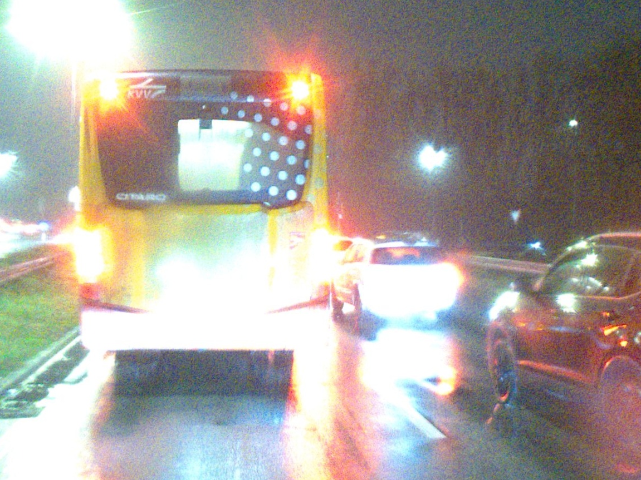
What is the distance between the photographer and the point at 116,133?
8.61 m

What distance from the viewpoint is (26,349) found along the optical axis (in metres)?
10.8

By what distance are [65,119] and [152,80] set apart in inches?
36.7

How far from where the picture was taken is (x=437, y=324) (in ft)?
51.3

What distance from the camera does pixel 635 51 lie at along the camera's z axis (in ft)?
134

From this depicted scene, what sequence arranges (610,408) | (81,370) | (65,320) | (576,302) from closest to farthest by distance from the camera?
(610,408) → (576,302) → (81,370) → (65,320)

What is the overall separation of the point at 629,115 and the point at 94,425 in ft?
121

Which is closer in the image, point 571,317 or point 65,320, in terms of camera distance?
point 571,317

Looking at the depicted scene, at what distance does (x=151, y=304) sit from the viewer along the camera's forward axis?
28.2ft

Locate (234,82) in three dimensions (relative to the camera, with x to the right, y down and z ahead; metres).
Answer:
(-0.84, -1.47, 8.75)

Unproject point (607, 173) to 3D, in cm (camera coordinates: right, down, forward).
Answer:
(1315, -293, 4256)

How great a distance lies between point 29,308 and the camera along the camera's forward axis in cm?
1575

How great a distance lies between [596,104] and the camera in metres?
40.9

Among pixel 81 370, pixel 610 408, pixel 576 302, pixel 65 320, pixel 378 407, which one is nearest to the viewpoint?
pixel 610 408

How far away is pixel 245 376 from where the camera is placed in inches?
392

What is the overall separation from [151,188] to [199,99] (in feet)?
3.12

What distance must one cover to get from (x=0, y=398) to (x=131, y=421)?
136cm

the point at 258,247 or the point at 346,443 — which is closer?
the point at 346,443

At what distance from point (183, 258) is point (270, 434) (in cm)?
184

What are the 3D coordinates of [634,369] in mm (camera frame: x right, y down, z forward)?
(2030, 805, 6044)

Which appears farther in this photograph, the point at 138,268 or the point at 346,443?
the point at 138,268

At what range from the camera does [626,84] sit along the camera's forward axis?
43509 mm

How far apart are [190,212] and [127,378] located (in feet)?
6.62
